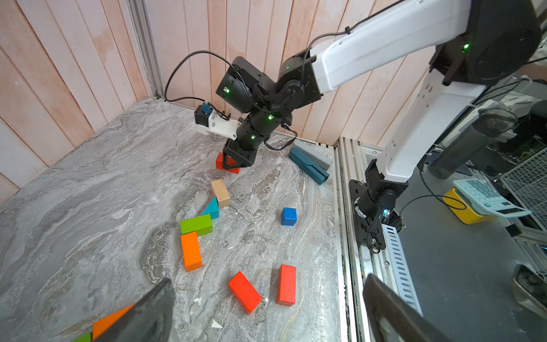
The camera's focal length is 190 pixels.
Which sits closer to the camera, pixel (290,175) or pixel (284,67), in this frame? pixel (284,67)
Which sits closer to the camera, pixel (373,93) or pixel (454,35), in this frame? pixel (454,35)
Which sits closer to the camera, pixel (169,175) or pixel (149,32), in this frame? pixel (169,175)
What distance separates pixel (147,80) from the camera? I need it in cm. A rough figure will do. 69 cm
Tell me the distance between pixel (149,32) and pixel (169,175). I need it in cm. A rough figure will do. 46 cm
